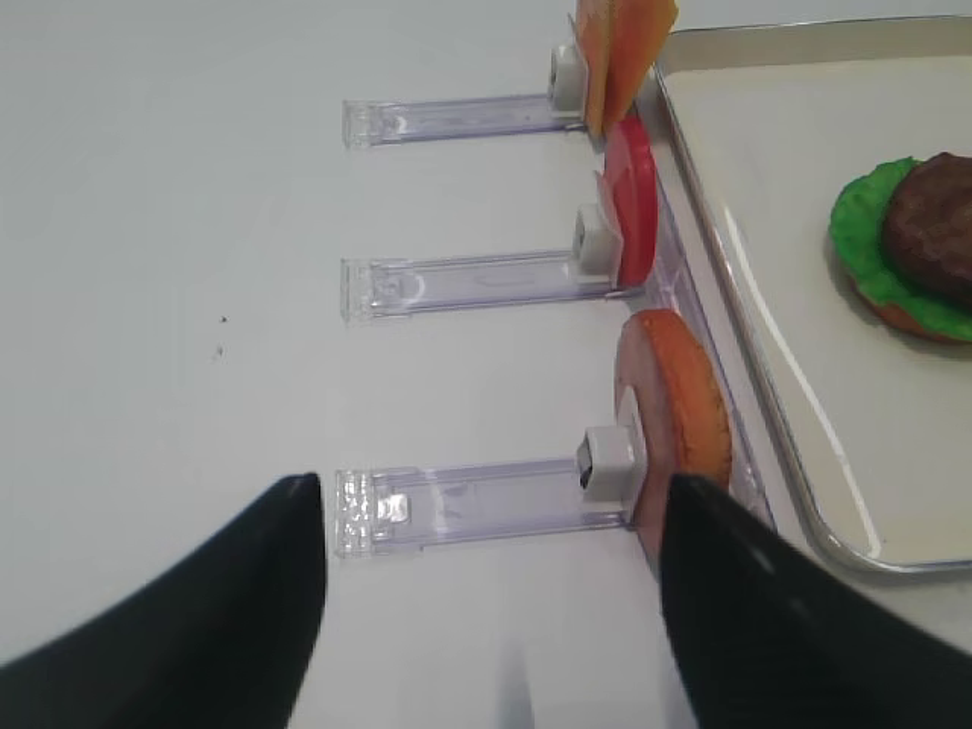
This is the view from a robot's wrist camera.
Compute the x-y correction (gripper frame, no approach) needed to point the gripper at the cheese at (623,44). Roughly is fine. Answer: right 8 centimeters and up 7 centimeters
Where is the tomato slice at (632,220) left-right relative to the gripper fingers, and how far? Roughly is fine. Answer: right 7 centimeters
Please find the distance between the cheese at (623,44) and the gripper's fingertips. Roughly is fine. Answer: 36 centimeters
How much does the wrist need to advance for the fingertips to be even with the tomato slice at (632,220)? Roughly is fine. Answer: 25 centimeters
